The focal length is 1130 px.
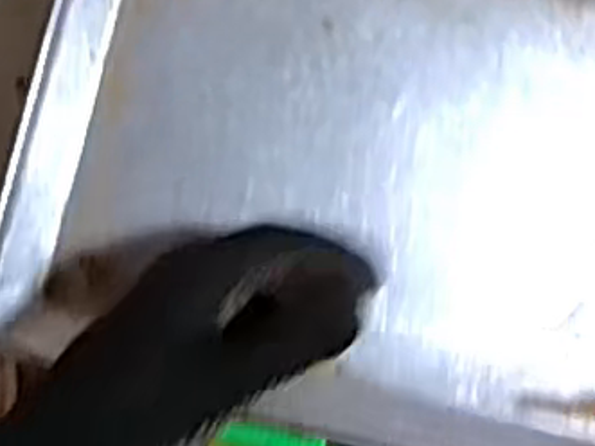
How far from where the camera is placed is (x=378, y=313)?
1.691 feet

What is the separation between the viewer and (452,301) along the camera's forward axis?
0.516 meters

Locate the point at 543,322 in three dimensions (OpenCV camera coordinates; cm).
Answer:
(11.2, 4.5, 51.2)

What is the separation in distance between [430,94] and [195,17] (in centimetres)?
11.5

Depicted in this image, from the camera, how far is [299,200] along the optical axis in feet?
1.700

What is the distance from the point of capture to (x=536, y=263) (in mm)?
514

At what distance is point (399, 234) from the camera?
0.518m

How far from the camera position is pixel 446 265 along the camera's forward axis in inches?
20.34

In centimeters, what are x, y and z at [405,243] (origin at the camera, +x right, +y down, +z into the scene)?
(4.9, 0.9, 51.7)

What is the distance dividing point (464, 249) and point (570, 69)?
0.097 m

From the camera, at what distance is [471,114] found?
516mm

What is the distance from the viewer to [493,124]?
516 millimetres

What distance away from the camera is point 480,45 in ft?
1.693

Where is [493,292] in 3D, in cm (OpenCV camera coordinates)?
(8.9, 3.1, 51.5)

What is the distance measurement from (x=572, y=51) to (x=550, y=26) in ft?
0.051

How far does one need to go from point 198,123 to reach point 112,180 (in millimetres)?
48

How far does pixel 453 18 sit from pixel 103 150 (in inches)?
6.81

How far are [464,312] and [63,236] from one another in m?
0.186
